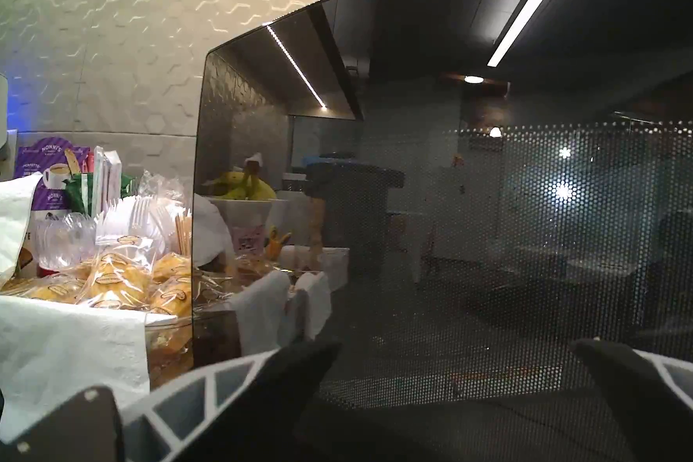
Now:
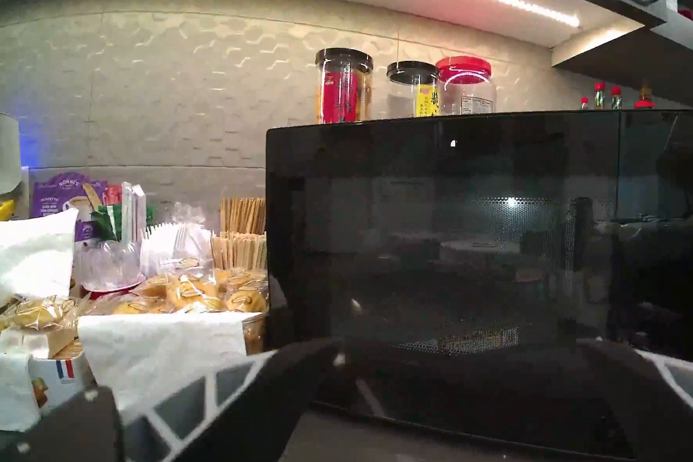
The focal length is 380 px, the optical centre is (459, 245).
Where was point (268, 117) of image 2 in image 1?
hidden
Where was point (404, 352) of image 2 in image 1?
[361, 411]
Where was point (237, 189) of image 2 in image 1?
hidden
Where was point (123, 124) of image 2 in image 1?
[114, 85]
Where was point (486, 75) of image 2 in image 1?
hidden
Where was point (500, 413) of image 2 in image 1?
out of view
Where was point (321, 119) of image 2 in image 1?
hidden
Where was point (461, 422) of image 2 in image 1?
out of view
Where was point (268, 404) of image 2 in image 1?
on the gripper
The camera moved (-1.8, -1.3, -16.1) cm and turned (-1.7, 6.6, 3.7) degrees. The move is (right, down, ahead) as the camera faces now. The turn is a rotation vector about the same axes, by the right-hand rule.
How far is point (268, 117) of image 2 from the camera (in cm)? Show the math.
In image 1: hidden, so can't triangulate
Depth by eye: about 72.2 cm
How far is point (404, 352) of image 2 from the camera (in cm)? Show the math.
In image 1: (361, 411)
Lens distortion: small
With the camera's turn undone = (361, 411) rotated by (1.7, -6.6, -3.7) degrees = (325, 411)
Parallax in x = 325 - 404 = -79 px
Pixels from centre = 325 - 459 = -134 px
Depth = (focal length * move right - pixels from centre * move ahead) / parallax = (380 * (-1.8) - (-134) * (-16.1)) / (-79) = (-684 - 2157.4) / (-79) = -2841.4 / (-79) = 36.0 cm
